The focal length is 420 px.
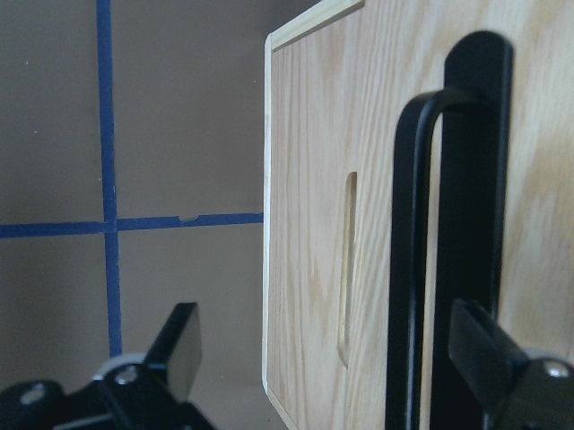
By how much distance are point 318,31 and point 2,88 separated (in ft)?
0.735

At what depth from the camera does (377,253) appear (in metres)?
0.228

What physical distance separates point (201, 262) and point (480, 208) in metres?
0.264

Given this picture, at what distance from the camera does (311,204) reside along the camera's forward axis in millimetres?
299

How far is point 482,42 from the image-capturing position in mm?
164

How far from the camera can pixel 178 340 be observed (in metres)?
0.119

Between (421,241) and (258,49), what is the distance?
27.2 centimetres

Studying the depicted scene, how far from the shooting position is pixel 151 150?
13.39 inches

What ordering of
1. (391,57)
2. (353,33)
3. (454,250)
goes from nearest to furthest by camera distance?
1. (454,250)
2. (391,57)
3. (353,33)

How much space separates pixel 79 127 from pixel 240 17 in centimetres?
15.8

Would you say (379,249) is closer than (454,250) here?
No

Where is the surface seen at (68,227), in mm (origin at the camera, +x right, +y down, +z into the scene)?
(-175, 10, 325)

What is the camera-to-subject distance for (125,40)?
1.048 feet

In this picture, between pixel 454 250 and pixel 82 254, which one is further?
pixel 82 254

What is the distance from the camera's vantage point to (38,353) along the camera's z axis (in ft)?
1.084

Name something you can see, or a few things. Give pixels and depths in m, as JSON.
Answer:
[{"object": "black handle", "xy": [471, 223], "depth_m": 0.166}]

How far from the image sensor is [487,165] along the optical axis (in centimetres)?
16.1

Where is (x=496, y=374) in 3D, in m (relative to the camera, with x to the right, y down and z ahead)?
(0.054, 0.043, 0.112)
